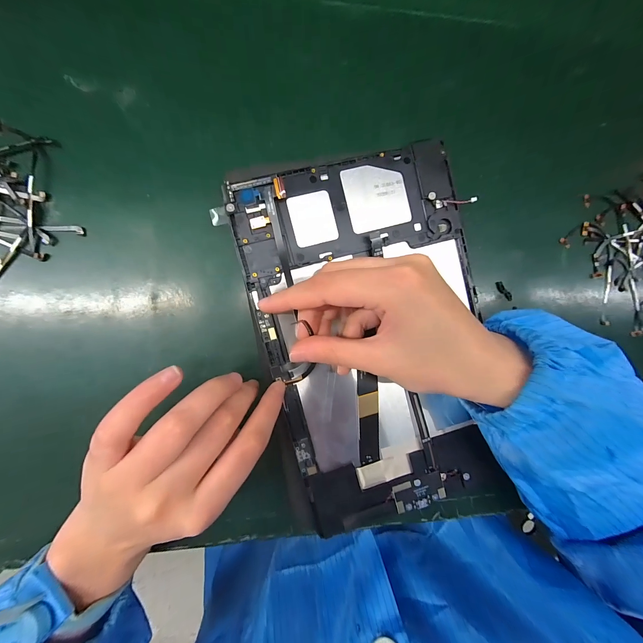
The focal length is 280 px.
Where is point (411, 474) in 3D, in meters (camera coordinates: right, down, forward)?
(0.064, 0.109, 0.196)

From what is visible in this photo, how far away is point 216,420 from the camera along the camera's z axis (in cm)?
14.1

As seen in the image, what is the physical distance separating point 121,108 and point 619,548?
17.65 inches

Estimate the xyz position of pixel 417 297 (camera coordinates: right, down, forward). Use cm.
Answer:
(4.5, -1.1, 12.9)

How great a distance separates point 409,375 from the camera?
0.146 metres

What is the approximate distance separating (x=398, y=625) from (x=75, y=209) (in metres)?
0.352

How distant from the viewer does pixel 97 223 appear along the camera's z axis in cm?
18.7

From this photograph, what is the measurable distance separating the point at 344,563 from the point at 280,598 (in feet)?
0.185

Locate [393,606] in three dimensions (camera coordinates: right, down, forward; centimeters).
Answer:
(5.1, 20.2, 19.6)

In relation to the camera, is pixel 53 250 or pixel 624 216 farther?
pixel 624 216

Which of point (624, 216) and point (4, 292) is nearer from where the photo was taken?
point (4, 292)

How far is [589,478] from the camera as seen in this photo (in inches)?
6.26

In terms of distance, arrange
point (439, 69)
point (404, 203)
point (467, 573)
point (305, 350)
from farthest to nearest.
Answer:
1. point (439, 69)
2. point (467, 573)
3. point (404, 203)
4. point (305, 350)

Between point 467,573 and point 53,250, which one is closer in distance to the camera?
point 53,250

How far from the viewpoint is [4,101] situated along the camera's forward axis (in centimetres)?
18.1

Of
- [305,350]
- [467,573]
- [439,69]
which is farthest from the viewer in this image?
[439,69]

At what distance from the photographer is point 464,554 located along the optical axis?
0.234 metres

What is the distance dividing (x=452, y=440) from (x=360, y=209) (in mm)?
177

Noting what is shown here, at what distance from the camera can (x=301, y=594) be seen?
219 millimetres

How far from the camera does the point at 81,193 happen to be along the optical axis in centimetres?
18.6

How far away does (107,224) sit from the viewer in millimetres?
190

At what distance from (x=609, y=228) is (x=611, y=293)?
5.5 centimetres

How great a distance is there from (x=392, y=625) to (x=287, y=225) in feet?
0.907
